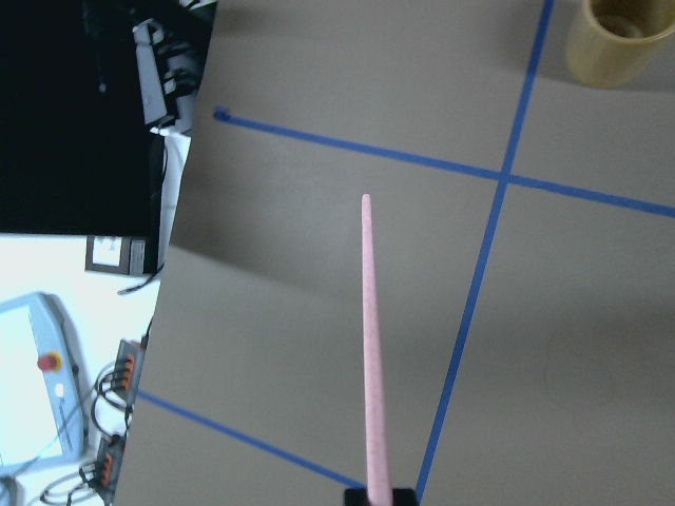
what's the real distance the surface at (308, 170) to the surface at (233, 451)
In inches, please. Digits only. -> 14.9
Depth reading at the surface at (233, 451), in inches? Digits only. -> 25.1
how far is it the surface at (273, 460) to the surface at (598, 171)
In inches, please. Digits only. -> 20.1
Estimate the camera's range to the surface at (273, 460). In inches, please. Digits only. -> 24.5
